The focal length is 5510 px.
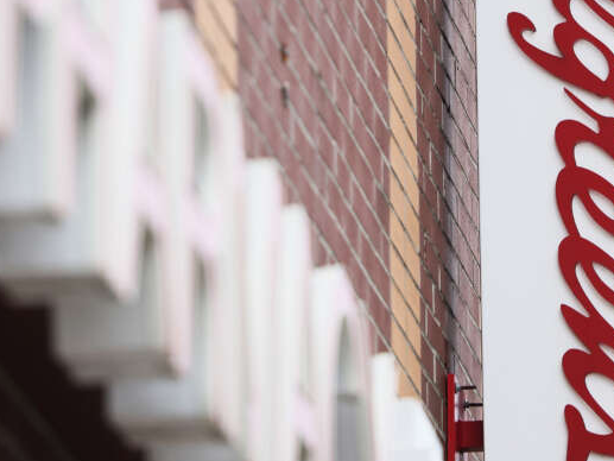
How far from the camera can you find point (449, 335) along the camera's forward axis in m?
19.4

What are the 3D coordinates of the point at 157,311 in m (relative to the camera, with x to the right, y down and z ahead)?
(-0.24, 0.13, 8.93)

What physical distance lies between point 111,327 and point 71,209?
2.37ft

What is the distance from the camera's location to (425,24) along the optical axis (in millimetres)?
19315

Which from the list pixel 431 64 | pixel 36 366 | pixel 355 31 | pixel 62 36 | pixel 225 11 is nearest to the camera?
pixel 62 36

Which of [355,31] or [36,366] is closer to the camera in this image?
[36,366]

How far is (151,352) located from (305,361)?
2330 mm

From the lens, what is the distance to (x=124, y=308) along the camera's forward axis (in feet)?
29.3

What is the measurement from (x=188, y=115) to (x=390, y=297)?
23.8 feet

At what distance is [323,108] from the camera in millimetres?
15349

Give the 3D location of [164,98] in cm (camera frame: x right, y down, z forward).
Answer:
(-25, -23, 946)

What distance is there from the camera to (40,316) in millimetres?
9334

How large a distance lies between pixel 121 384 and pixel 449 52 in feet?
35.5

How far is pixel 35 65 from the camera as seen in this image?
801 cm

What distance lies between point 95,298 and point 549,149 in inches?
393

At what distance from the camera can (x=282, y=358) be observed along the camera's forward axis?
10711 mm

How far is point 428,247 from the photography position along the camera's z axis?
18.7m

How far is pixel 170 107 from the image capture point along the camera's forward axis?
949cm

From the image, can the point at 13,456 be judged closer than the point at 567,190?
Yes

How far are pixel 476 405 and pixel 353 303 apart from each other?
6.87 m

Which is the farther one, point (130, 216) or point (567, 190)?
point (567, 190)

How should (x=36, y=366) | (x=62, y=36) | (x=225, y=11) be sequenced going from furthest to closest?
(x=225, y=11), (x=36, y=366), (x=62, y=36)

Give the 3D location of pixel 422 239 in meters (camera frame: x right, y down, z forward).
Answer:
(0.39, 0.03, 18.43)
